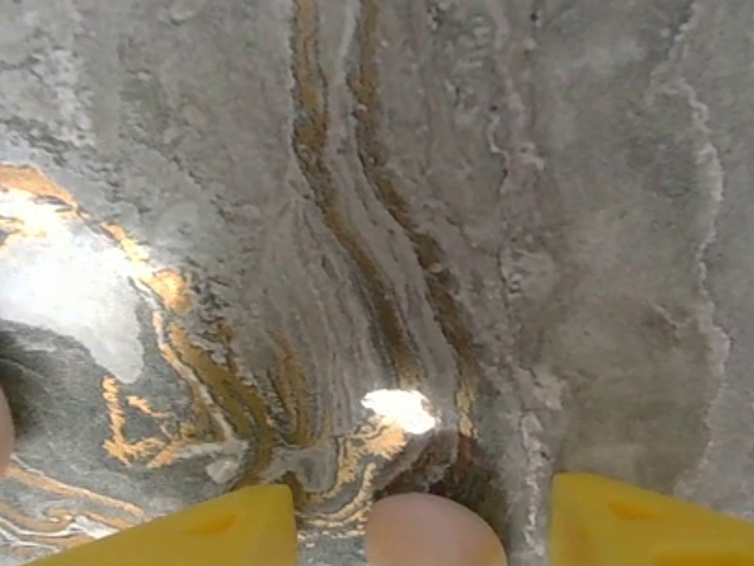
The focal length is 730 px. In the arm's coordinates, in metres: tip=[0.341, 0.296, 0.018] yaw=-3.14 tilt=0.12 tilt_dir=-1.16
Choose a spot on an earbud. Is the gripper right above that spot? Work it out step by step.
Earbud: at (430, 553)
Where the gripper would land: (422, 511)
Gap right in the picture ≈ 0.001 m
Gap up in the picture ≈ -0.002 m
Picture right, in the arm's axes = (cos(yaw), sin(yaw)) = (cos(-3.14), sin(-3.14)) = (-1.000, -0.002)
Picture up, in the arm's axes = (-sin(yaw), cos(yaw)) = (0.002, -1.000)
Move = gap right × picture right + gap up × picture up = 0.001 × (-1.000, -0.002) + (-0.002) × (0.002, -1.000) = (-0.001, 0.002) m
New position = tip + move = (0.341, 0.296) + (-0.001, 0.002) = (0.340, 0.298) m
Length of the move = √((-0.001)² + 0.002²) = 0.002 m
Lined up (within 0.02 m)? 0.002 < 0.02, so yes
